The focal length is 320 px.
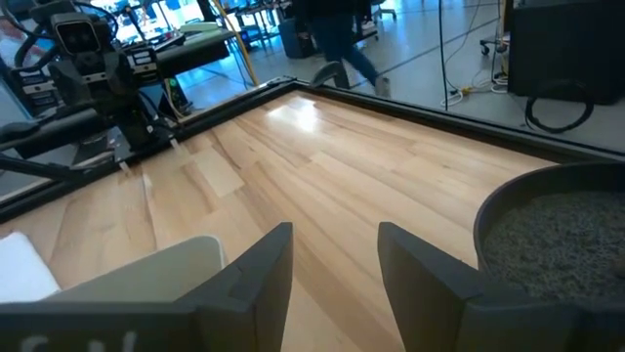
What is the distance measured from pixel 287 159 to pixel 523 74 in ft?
7.258

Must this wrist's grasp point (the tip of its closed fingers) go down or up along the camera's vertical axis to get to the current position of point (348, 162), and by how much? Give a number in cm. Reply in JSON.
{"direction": "up", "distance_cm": 3.8}

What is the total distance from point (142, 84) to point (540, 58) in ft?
7.440

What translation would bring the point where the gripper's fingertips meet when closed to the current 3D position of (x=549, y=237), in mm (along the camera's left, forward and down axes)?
(-103, 40, 10)

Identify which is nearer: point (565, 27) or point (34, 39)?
point (34, 39)

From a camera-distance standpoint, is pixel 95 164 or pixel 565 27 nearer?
pixel 95 164

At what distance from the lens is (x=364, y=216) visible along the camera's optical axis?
332mm

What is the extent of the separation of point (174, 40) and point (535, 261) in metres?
1.135

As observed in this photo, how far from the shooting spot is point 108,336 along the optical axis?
1.39 inches

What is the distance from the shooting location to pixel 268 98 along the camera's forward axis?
0.758m

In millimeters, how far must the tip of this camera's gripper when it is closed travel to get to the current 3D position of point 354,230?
216

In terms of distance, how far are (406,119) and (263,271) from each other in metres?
0.460

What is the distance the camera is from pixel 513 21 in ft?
6.333

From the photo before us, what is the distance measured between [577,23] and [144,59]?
2.188 m

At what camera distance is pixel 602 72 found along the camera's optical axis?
5.684 ft

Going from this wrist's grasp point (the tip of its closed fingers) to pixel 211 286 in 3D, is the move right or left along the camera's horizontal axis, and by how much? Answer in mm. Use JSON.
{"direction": "left", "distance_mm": 30}

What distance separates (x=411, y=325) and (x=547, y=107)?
2351 millimetres

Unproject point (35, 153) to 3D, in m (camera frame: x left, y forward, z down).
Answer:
(0.797, 0.914, -0.071)

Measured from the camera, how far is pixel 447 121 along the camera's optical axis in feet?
1.389

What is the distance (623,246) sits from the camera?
0.137 m

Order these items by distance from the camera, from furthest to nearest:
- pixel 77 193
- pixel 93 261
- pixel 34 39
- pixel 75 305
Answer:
pixel 77 193
pixel 34 39
pixel 93 261
pixel 75 305

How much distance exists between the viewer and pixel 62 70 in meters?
0.424

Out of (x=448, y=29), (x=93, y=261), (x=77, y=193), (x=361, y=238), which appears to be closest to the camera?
(x=361, y=238)

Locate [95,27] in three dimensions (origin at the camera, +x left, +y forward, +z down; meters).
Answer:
(0.311, 0.456, -0.217)

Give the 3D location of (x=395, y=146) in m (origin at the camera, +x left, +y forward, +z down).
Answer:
(-0.116, 0.432, -0.043)

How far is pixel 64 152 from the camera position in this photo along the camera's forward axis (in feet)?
2.999

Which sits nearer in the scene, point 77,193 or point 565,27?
point 77,193
